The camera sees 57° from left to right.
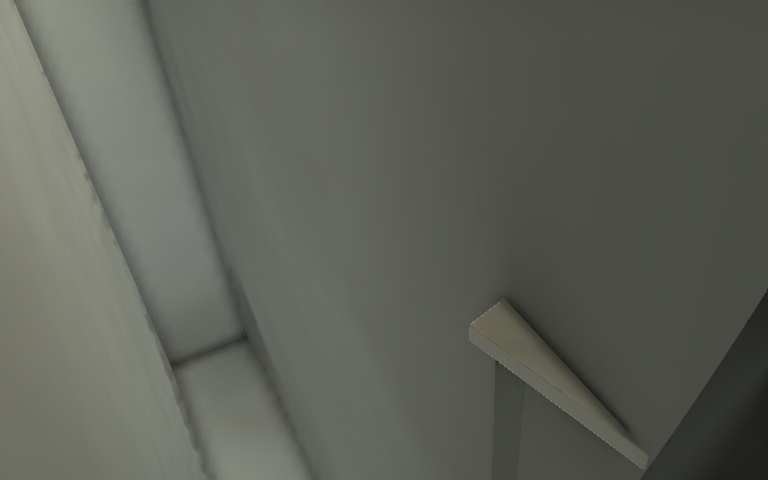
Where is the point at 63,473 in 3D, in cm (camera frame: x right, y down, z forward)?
(-13.6, 9.9, 30.2)

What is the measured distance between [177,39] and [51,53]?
0.37 m

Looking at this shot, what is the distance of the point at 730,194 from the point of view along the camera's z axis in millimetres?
200

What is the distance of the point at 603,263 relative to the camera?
0.27 m

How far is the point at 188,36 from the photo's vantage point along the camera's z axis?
1.01 m

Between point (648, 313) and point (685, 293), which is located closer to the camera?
point (685, 293)

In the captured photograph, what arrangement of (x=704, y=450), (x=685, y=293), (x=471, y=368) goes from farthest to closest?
(x=471, y=368), (x=685, y=293), (x=704, y=450)

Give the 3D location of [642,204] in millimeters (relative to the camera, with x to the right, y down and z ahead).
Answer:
(86, -12, 236)

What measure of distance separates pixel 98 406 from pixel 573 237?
33.4 cm

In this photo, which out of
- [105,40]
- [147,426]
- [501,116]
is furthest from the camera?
[105,40]

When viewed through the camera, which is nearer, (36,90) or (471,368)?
(471,368)

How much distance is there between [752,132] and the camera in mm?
185

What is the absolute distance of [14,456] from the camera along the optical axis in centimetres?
24.4

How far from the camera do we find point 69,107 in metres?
1.41

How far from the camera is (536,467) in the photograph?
40.1 centimetres

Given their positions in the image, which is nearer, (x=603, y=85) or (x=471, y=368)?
(x=603, y=85)

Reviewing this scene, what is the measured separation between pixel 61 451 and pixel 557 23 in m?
0.27

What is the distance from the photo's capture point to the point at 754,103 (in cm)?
18.2

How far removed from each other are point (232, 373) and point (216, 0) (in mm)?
1307

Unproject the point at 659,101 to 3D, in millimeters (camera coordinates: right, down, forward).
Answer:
(82, -41, 212)

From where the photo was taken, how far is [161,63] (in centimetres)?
144.3

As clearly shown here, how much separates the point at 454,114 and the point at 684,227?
14.2cm

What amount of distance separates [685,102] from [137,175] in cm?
149.6
